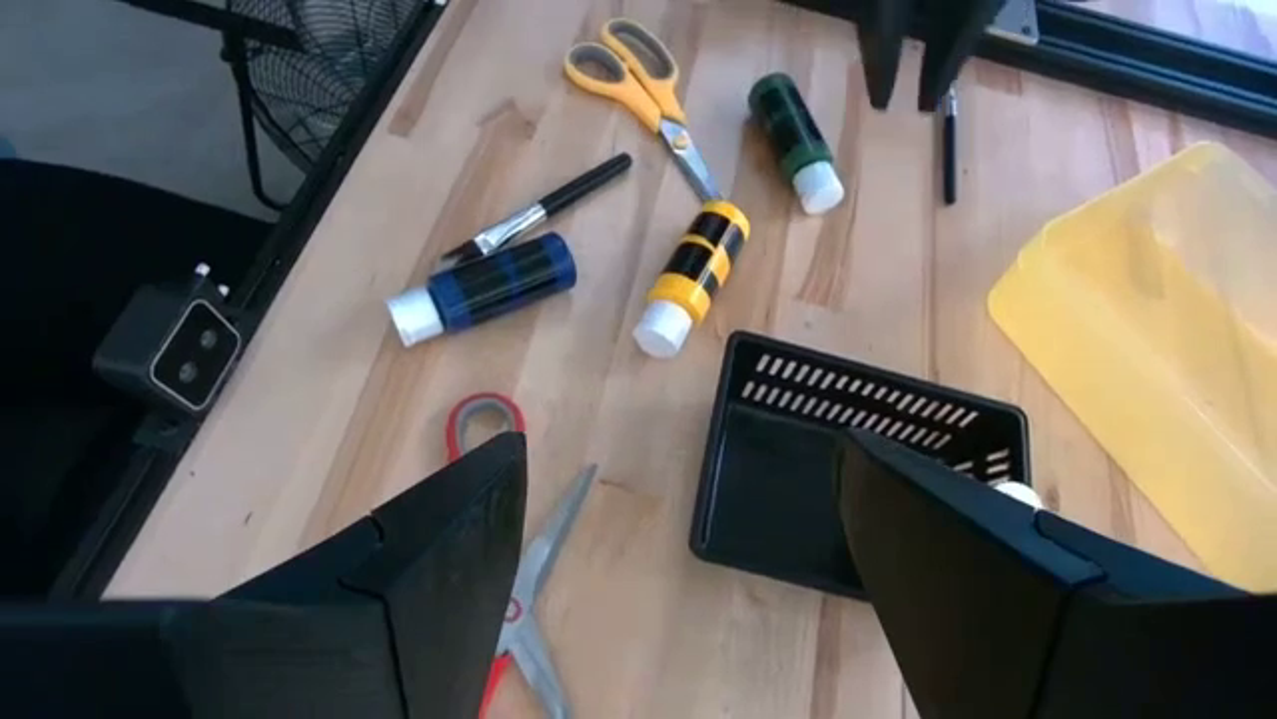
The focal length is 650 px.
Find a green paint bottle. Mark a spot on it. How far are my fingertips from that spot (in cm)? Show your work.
Where the fingertips would meet: at (696, 468), depth ≈ 10.9 cm
Green paint bottle: at (797, 136), depth ≈ 41.8 cm
Ahead = object depth - fingertip depth = 41.8 - 10.9 = 30.9 cm
Right of the fingertips ≈ 9.5 cm
Down from the fingertips ≈ -16.0 cm
Distance = sqrt(ahead^2 + right^2 + down^2) = sqrt(30.9^2 + 9.5^2 + (-16.0)^2) = 36.1 cm
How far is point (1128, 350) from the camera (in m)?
0.337
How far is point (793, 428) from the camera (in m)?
0.356
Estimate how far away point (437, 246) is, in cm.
37.8
